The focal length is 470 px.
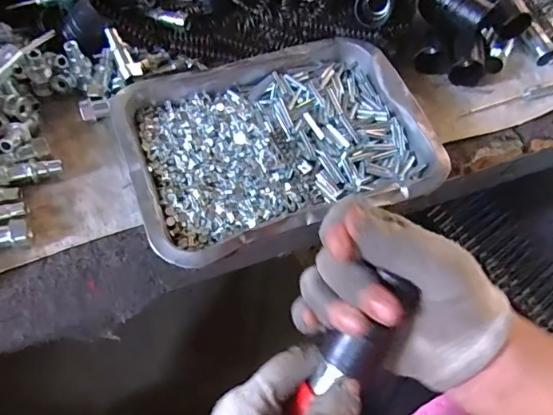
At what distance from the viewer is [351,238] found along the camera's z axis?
0.227m

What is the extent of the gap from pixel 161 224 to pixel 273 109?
15.0cm

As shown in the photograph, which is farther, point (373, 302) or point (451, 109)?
point (451, 109)

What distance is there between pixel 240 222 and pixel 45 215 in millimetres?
157

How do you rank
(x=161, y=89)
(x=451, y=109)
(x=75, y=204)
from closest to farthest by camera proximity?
(x=75, y=204) → (x=161, y=89) → (x=451, y=109)

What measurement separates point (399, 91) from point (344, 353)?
0.271 m

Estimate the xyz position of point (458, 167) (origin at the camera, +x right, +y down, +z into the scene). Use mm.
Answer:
(167, -37, 429)

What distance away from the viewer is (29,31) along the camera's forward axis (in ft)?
1.442

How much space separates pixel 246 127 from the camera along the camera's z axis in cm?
40.7

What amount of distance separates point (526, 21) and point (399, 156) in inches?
8.95

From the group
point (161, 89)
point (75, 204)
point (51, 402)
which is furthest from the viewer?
point (51, 402)

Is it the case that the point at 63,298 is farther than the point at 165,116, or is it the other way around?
the point at 165,116

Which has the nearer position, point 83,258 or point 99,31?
point 83,258

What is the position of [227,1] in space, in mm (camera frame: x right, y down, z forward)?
(-52, -219, 494)

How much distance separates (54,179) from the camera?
389 millimetres

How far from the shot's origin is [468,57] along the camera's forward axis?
1.549 ft

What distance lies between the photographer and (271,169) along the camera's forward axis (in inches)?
15.43

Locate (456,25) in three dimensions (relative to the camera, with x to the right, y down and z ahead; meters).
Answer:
(0.180, -0.183, 0.466)

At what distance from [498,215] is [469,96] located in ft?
0.988

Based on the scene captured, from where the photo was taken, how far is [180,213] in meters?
0.356

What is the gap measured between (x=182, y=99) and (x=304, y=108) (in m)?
0.111

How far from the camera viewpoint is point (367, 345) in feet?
0.783

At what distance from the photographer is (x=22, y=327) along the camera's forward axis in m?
0.328
